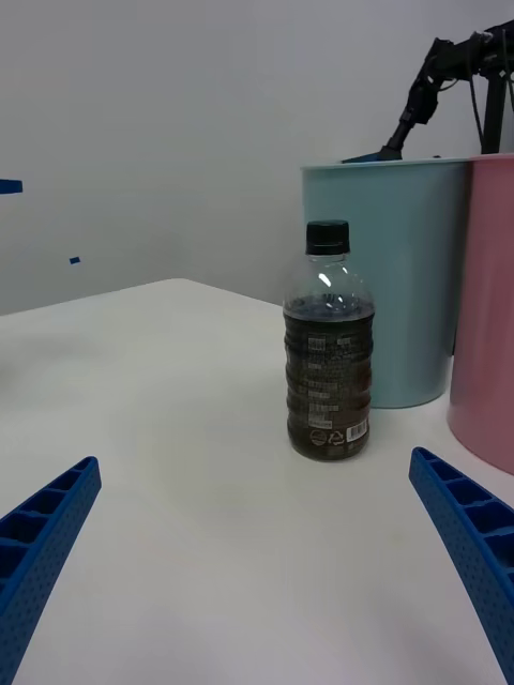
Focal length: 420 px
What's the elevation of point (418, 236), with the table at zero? 163 mm.
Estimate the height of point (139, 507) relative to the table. 0 mm.
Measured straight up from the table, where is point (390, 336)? 76 mm.
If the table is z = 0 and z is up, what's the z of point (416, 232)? 167 mm.
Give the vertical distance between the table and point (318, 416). 43 mm.
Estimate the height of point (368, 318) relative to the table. 117 mm.
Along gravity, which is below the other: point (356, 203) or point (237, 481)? Point (237, 481).
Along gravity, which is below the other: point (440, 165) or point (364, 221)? Point (364, 221).
